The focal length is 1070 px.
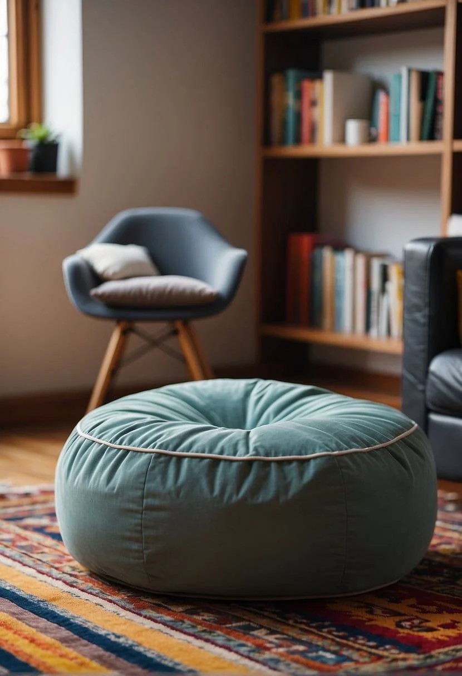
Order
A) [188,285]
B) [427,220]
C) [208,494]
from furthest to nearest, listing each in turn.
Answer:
[427,220] > [188,285] > [208,494]

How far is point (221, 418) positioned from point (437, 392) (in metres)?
0.73

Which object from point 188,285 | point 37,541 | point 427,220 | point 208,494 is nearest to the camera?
point 208,494

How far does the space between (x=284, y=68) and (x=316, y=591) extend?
306cm

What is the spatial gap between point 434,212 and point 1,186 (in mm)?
1729

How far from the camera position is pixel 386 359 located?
15.4ft

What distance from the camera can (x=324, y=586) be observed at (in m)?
2.09

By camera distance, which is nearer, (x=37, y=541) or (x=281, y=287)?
(x=37, y=541)

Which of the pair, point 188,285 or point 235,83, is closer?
point 188,285

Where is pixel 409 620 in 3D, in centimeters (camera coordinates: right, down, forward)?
(34, 54, 205)

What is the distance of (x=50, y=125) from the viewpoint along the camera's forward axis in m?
4.40

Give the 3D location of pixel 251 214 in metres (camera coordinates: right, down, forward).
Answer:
(0.09, -0.56, 4.88)

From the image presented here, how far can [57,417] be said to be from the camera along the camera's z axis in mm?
4277

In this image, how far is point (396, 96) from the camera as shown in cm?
414

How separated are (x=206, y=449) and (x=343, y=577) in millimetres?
365

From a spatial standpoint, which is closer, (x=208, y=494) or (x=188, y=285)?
(x=208, y=494)

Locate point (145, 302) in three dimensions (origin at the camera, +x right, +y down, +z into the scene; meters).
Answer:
(-0.29, -0.12, 3.66)

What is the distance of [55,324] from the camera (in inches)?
169

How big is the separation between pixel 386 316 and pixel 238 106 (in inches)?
47.3

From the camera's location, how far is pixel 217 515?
2.02 meters

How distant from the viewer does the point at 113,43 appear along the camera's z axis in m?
4.32

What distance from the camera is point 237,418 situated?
2.49m

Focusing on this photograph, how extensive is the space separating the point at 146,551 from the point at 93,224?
248 cm
